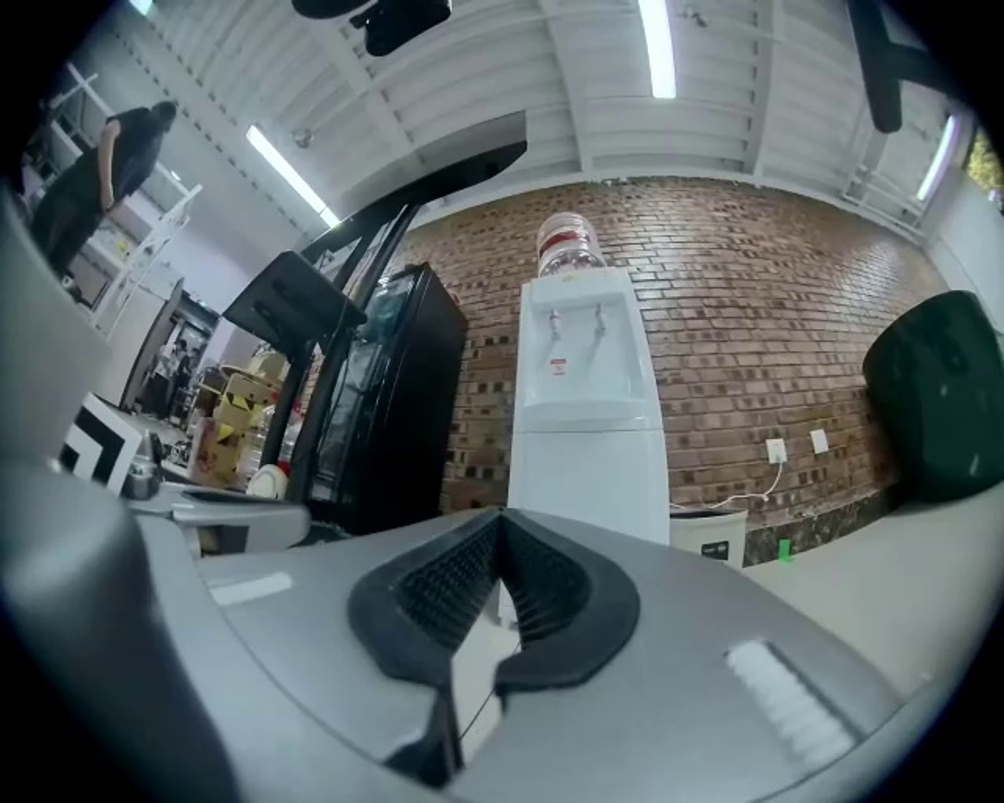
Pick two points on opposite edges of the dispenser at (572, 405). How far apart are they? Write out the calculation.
Real size ≈ 28.6 cm
Edges: (516, 405), (659, 405)
Size in pixels = 659 − 516 = 143 px
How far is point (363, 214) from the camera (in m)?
0.570
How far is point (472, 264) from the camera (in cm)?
137.8
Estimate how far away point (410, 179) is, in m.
0.510
